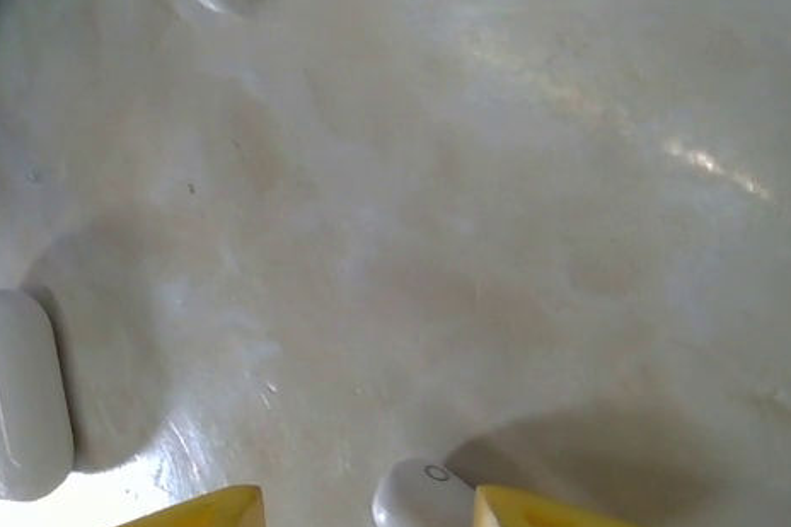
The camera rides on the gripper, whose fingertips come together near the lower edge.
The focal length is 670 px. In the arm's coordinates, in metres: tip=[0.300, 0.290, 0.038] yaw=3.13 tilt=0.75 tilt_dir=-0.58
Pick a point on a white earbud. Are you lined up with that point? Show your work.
White earbud: at (421, 519)
Where the gripper would land if lowered vertically: (447, 474)
Offset right in the image ≈ -0.002 m
Offset up in the image ≈ -0.007 m
Image right, in the arm's axes = (cos(yaw), sin(yaw)) = (cos(3.13), sin(3.13)) = (-1.000, 0.012)
Image up, in the arm's axes = (-sin(yaw), cos(yaw)) = (-0.012, -1.000)
Move = offset right × image right + offset up × image up = -0.002 × (-1.000, 0.012) + (-0.007) × (-0.012, -1.000) = (0.002, 0.007) m
New position = tip + move = (0.300, 0.290) + (0.002, 0.007) = (0.302, 0.297) m
Length of the move = √(0.002² + 0.007²) = 0.007 m
Lined up (within 0.02 m)? 0.007 < 0.02, so yes
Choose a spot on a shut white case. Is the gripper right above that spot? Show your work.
Shut white case: at (4, 393)
Where the gripper would land if lowered vertically: (447, 474)
Offset right in the image ≈ -0.128 m
Offset up in the image ≈ -0.004 m
Image right, in the arm's axes = (cos(yaw), sin(yaw)) = (cos(3.13), sin(3.13)) = (-1.000, 0.012)
Image up, in the arm's axes = (-sin(yaw), cos(yaw)) = (-0.012, -1.000)
Move = offset right × image right + offset up × image up = -0.128 × (-1.000, 0.012) + (-0.004) × (-0.012, -1.000) = (0.128, 0.002) m
New position = tip + move = (0.300, 0.290) + (0.128, 0.002) = (0.428, 0.292) m
Length of the move = √(0.128² + 0.002²) = 0.128 m
Lined up (within 0.02 m)? 0.128 ≥ 0.02, so no
